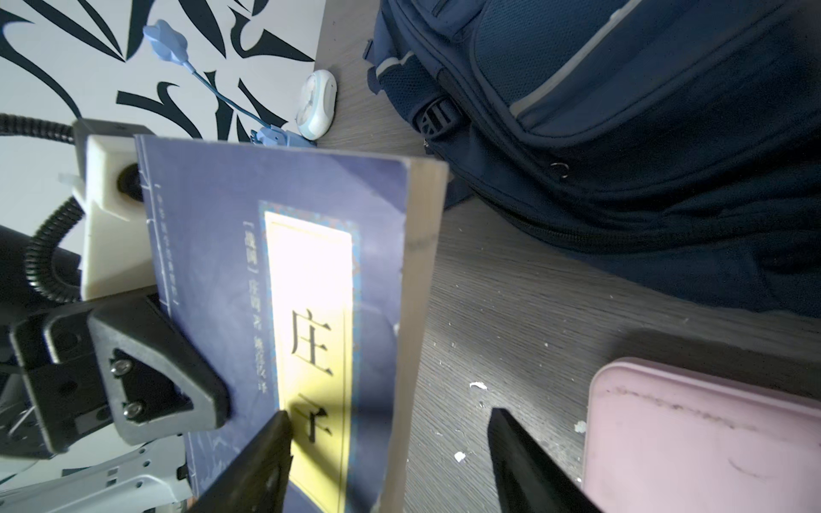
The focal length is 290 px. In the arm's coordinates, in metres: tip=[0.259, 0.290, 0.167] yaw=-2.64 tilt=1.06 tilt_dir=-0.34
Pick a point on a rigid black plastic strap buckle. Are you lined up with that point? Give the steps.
Rigid black plastic strap buckle: at (437, 120)
Where the gripper would land if lowered vertically: (566, 376)
Error right in the image ≈ -0.060 m
Error up in the image ≈ 0.197 m
Image right, in the arm's axes = (cos(yaw), sin(yaw)) = (cos(-2.64), sin(-2.64)) = (-0.877, -0.481)
Image up, in the arm's axes = (-sin(yaw), cos(yaw)) = (0.481, -0.877)
Move = error right × image right + error up × image up = -0.060 × (-0.877, -0.481) + 0.197 × (0.481, -0.877) = (0.147, -0.144) m
Goal = tip + move = (0.259, 0.290) + (0.147, -0.144) = (0.406, 0.146) m
Length of the move = √(0.147² + (-0.144)²) = 0.206 m
Lined up (within 0.02 m)? 0.206 ≥ 0.02, so no
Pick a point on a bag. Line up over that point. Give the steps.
Bag: at (628, 123)
Where the gripper would land if lowered vertically: (566, 376)
Error right in the image ≈ 0.063 m
Error up in the image ≈ 0.117 m
Image right, in the arm's axes = (cos(yaw), sin(yaw)) = (cos(-2.64), sin(-2.64)) = (-0.877, -0.481)
Image up, in the arm's axes = (-sin(yaw), cos(yaw)) = (0.481, -0.877)
Move = error right × image right + error up × image up = 0.063 × (-0.877, -0.481) + 0.117 × (0.481, -0.877) = (0.001, -0.133) m
Goal = tip + move = (0.259, 0.290) + (0.001, -0.133) = (0.260, 0.157) m
Length of the move = √(0.001² + (-0.133)²) = 0.133 m
Lined up before the move (within 0.02 m)? 0.133 ≥ 0.02, so no
